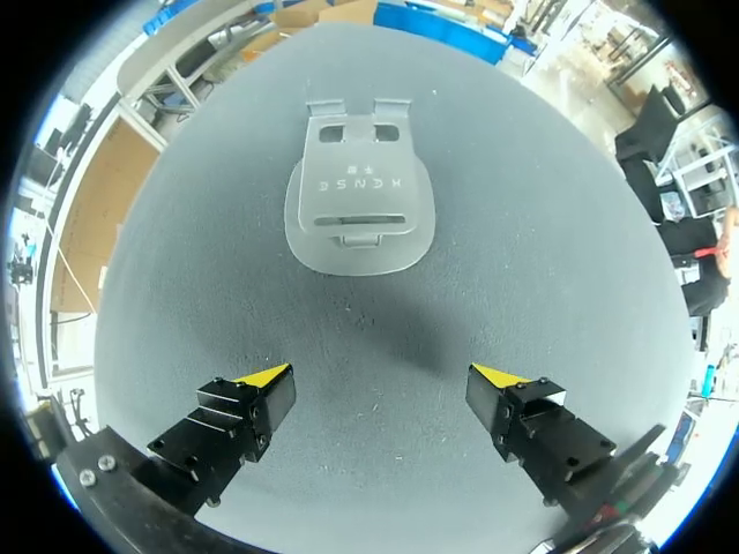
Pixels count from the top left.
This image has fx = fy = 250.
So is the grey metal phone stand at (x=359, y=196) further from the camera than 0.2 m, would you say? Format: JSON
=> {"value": false}
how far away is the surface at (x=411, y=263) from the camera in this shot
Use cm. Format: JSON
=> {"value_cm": 13.2}
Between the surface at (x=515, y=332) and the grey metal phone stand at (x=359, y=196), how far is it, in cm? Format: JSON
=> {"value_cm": 12.1}
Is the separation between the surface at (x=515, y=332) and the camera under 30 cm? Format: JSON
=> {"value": true}
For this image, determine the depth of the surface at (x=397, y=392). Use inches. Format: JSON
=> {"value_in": 4.9}
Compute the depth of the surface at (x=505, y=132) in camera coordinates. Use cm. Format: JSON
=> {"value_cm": 14.9}
